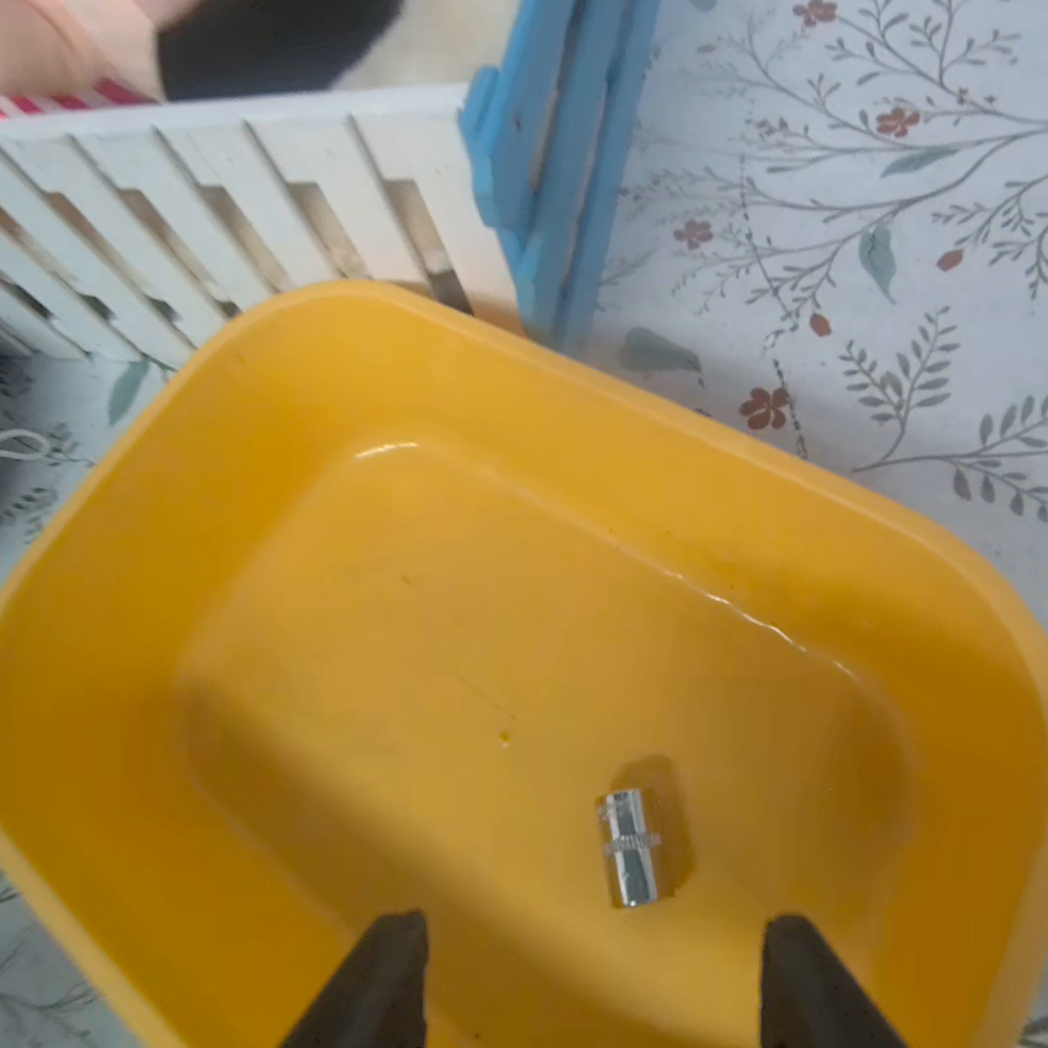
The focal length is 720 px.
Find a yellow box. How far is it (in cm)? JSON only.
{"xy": [422, 589], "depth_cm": 23.8}
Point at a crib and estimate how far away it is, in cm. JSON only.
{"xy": [67, 234], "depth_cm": 24.7}
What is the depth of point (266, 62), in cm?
22.2
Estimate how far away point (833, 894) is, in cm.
18.3
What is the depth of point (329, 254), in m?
0.231
